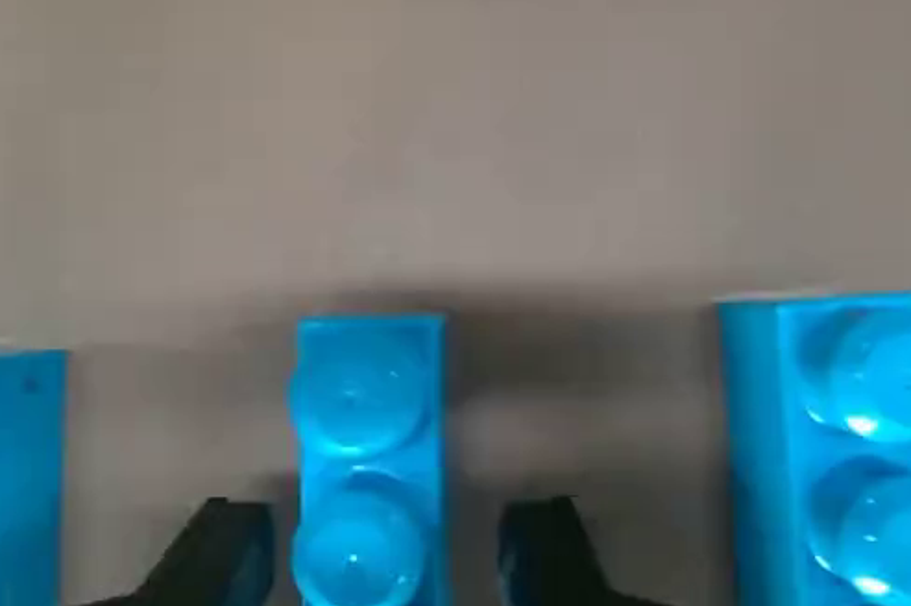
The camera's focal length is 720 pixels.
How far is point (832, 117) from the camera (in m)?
0.186
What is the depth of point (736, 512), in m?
0.186
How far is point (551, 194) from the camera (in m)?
0.190
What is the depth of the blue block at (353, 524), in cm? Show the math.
True size ≈ 3.0 cm
Opposite edges: (299, 525), (443, 523)
Size in the image = √((443 − 299)² + (525 − 523)²) = 144 px
Distance = focal length × true size ÷ size in the image = 720 × 3.0 ÷ 144 = 15.0 cm
